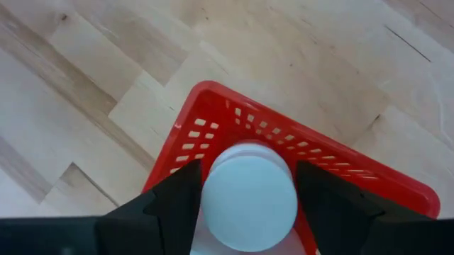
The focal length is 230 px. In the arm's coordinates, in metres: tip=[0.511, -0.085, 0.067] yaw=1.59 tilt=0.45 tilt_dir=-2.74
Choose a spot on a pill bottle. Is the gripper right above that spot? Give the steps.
Pill bottle: pixel (247, 195)
Spot straight below the gripper: (250, 170)
Gap right in the picture: about 0.002 m
Gap up in the picture: about -0.006 m
Picture right, in the arm's axes = (cos(yaw), sin(yaw)) = (cos(1.59), sin(1.59)) = (-0.019, 1.000)
Picture up, in the arm's axes = (-sin(yaw), cos(yaw)) = (-1.000, -0.019)
Move = gap right * picture right + gap up * picture up = 0.002 * (-0.019, 1.000) + (-0.006) * (-1.000, -0.019) = (0.006, 0.002) m
Goal = tip + move = (0.511, -0.085) + (0.006, 0.002) = (0.517, -0.083) m
Distance to move = sqrt(0.006^2 + 0.002^2) = 0.006 m
Lined up (within 0.02 m)? 0.006 < 0.02, so yes
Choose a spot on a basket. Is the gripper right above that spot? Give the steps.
Basket: pixel (212, 95)
Spot straight below the gripper: (250, 170)
Gap right in the picture: about -0.015 m
Gap up in the picture: about 0.034 m
Picture right, in the arm's axes = (cos(yaw), sin(yaw)) = (cos(1.59), sin(1.59)) = (-0.019, 1.000)
Picture up, in the arm's axes = (-sin(yaw), cos(yaw)) = (-1.000, -0.019)
Move = gap right * picture right + gap up * picture up = -0.015 * (-0.019, 1.000) + 0.034 * (-1.000, -0.019) = (-0.034, -0.016) m
Goal = tip + move = (0.511, -0.085) + (-0.034, -0.016) = (0.477, -0.101) m
Distance to move = sqrt((-0.034)^2 + (-0.016)^2) = 0.038 m
Lined up (within 0.02 m)? 0.038 >= 0.02, so no
